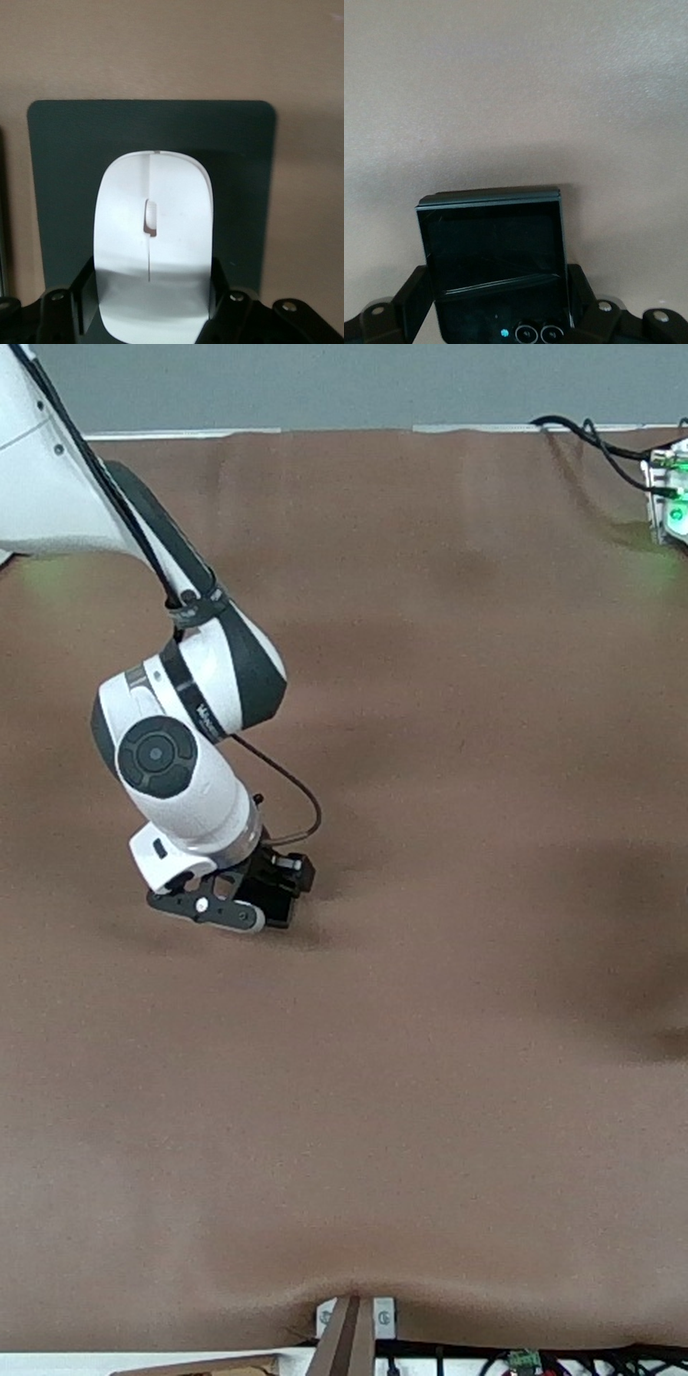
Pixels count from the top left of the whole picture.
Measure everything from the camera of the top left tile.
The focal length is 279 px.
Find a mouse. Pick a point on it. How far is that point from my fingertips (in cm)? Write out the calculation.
Where the fingertips would meet: pixel (154, 279), depth: about 16.4 cm
Mouse: pixel (152, 236), depth: about 13.7 cm
Forward = object depth - fingertip depth = 13.7 - 16.4 = -2.7 cm
Right of the fingertips: about 0.1 cm
Down from the fingertips: about -3.2 cm
Straight-line distance = sqrt(forward^2 + right^2 + down^2) = sqrt((-2.7)^2 + 0.1^2 + (-3.2)^2) = 4.2 cm
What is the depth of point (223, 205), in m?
0.179
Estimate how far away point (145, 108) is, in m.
0.173
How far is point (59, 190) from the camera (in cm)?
19.6
